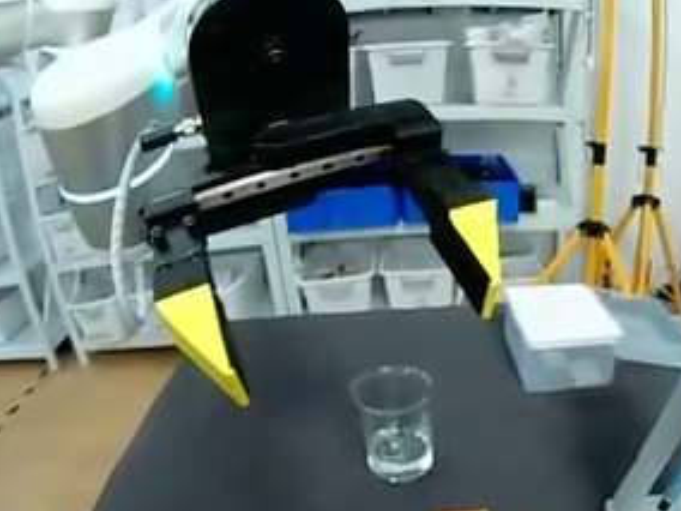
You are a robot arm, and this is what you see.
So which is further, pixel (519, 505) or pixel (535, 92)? Pixel (535, 92)
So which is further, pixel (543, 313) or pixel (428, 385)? Pixel (543, 313)
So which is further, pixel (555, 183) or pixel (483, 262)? Pixel (555, 183)
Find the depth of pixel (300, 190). 22.9 cm
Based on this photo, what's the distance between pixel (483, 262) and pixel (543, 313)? 39.0 cm
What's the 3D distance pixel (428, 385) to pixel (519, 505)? 12.5 cm
